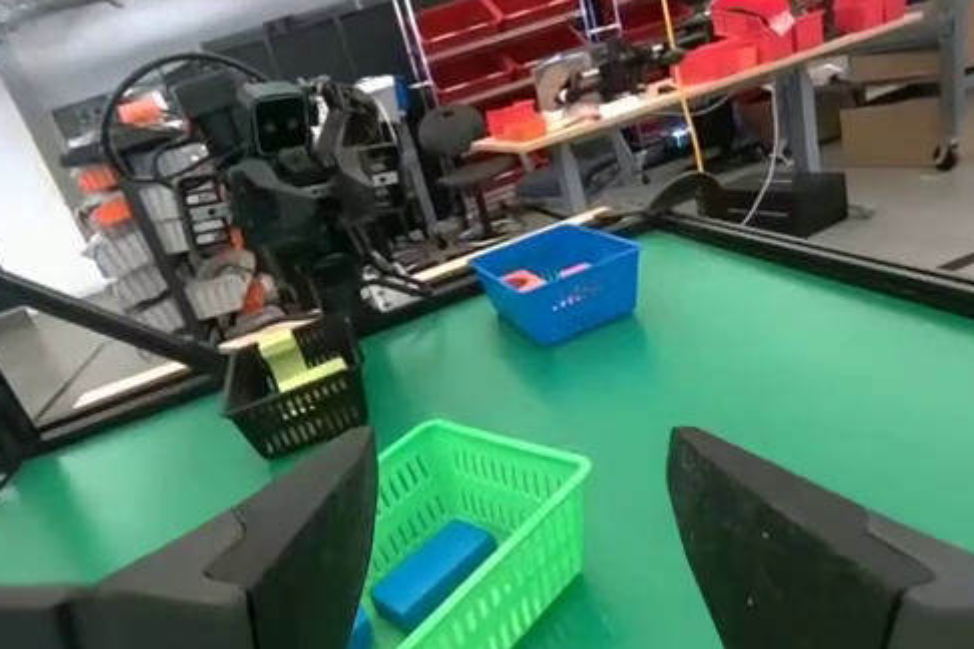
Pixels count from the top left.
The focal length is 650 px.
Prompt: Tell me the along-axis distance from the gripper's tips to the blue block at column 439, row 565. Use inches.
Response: About 5.7 inches.

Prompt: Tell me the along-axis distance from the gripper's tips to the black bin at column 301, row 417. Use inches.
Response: About 12.9 inches.

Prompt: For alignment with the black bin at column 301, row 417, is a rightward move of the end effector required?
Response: No.

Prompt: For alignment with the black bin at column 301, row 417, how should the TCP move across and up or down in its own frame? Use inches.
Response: Left 5.0 inches and down 6.4 inches.

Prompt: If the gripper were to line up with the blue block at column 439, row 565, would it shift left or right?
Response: Left.

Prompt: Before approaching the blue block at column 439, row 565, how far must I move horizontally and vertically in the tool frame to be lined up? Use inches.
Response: Left 0.8 inches and down 5.7 inches.

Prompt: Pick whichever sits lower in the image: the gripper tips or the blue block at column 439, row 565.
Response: The blue block at column 439, row 565.

